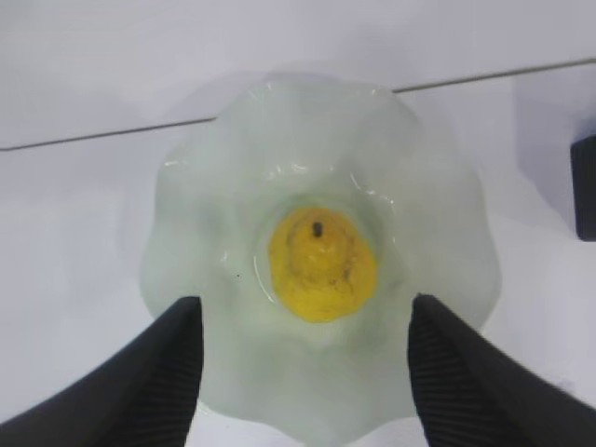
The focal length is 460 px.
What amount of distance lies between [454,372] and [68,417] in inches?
2.68

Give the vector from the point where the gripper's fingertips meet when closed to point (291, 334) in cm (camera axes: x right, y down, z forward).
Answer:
(-0.7, 5.4, 20.4)

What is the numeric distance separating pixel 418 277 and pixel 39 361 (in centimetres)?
26.9

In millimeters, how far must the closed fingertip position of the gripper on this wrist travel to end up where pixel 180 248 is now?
183

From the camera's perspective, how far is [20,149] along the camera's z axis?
1.085 feet

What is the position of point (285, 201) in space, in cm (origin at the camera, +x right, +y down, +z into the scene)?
(-0.9, -0.5, 33.5)

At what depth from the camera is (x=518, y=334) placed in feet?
1.09

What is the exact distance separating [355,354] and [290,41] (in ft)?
0.78

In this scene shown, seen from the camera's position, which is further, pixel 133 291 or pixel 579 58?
pixel 579 58

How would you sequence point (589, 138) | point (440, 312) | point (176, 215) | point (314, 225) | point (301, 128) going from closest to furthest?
point (440, 312) < point (314, 225) < point (176, 215) < point (301, 128) < point (589, 138)

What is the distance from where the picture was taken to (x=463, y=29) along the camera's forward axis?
0.36 meters

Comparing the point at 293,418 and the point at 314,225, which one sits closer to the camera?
the point at 314,225

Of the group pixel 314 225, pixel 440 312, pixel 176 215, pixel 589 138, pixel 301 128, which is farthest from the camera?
pixel 589 138

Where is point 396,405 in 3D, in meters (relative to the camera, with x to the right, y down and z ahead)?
(0.068, 0.138, 0.322)

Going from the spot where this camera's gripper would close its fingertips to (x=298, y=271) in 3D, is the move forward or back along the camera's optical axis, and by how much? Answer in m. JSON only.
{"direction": "forward", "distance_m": 0.145}

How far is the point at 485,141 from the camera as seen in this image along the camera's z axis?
35.1 centimetres

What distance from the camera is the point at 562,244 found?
0.34 meters

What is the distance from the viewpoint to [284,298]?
284mm

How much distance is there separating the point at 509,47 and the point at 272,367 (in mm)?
303

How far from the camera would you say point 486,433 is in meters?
0.08

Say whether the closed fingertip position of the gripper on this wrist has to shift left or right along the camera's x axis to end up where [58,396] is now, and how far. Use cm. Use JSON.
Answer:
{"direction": "left", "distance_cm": 4.2}

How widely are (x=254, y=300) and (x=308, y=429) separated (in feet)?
0.31

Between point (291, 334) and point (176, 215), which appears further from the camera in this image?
point (291, 334)

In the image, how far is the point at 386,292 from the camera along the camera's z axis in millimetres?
330

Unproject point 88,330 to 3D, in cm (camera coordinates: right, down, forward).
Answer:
(-14.4, 8.4, 31.8)

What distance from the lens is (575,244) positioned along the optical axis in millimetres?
344

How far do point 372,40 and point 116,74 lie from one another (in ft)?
0.64
